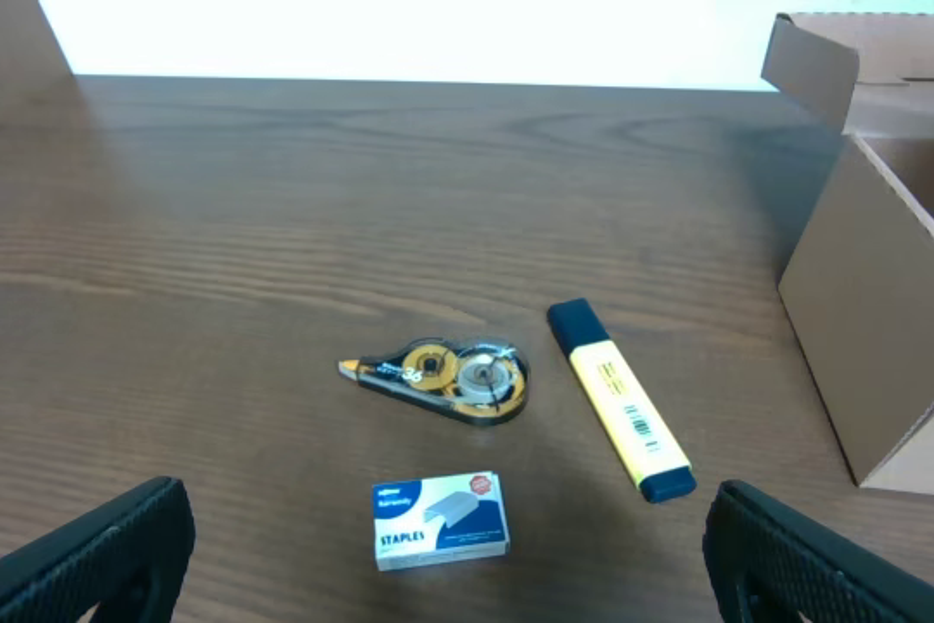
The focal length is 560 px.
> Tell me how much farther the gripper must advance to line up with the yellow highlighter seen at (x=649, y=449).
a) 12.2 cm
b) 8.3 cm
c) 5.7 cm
a) 12.2 cm
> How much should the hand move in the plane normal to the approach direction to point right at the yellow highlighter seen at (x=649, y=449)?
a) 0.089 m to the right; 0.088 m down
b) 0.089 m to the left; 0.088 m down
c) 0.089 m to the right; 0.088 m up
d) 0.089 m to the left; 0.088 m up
a) 0.089 m to the right; 0.088 m down
